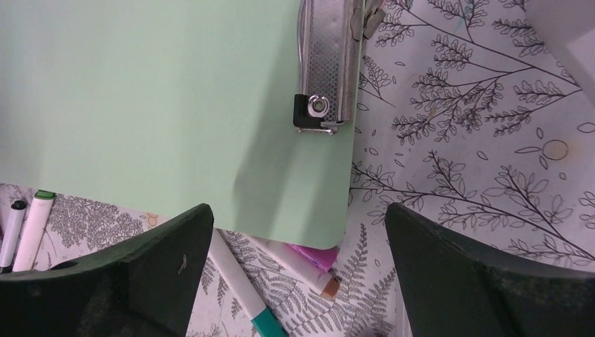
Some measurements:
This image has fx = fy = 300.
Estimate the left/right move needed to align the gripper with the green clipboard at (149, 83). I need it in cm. 9.6 left
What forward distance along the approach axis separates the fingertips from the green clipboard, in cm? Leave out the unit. 8.5
